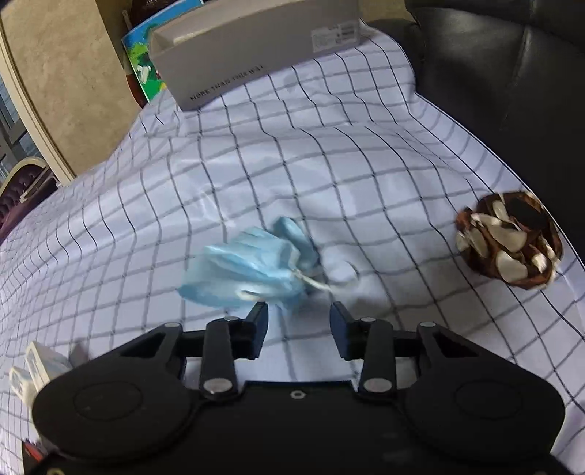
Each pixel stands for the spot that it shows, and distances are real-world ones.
- Judging from the image, how far is pixel [95, 188] from pixel [112, 259]?
- ~16.9 centimeters
- Tell me the distance from the camera to the grey box at pixel [256, 48].
- Around 32.4 centimeters.
- how far away is pixel [221, 186] from the camera in this shot
- That's 27.3 centimeters.
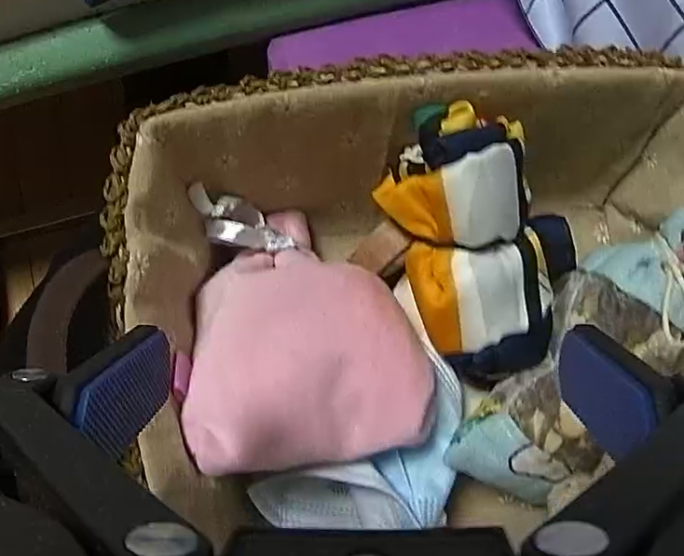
- Judging from the image, how far is the pink drawstring pouch at pixel [304, 378] from pixel [102, 125]?
- ~39.7 centimeters
- Tell me the distance from the camera to the small blue drawstring bag at pixel [681, 257].
- Around 23.1 centimeters.
- how far away is pixel [276, 1] from the camera in this shot
- That's 32.2 centimeters.
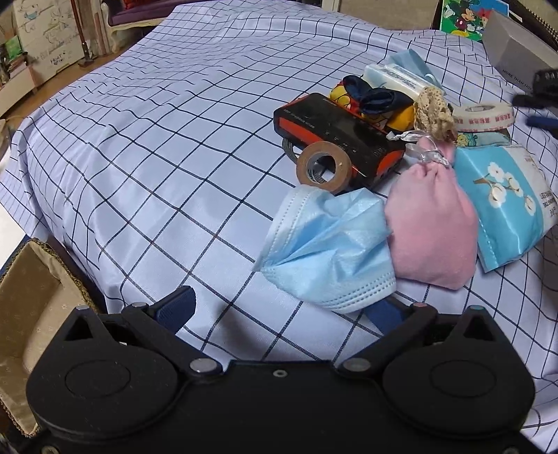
- Judging from the image, how far is the white tape roll at pixel [484, 116] from the blue tissue pack at pixel [502, 199]?
- ~11.4 centimeters
- Tell me the distance from the camera to the white tape roll at pixel [484, 116].
- Around 19.1 centimeters.
- how far away is the blue tissue pack at pixel [502, 199] from the camera in this shot
- That's 14.5 centimeters.
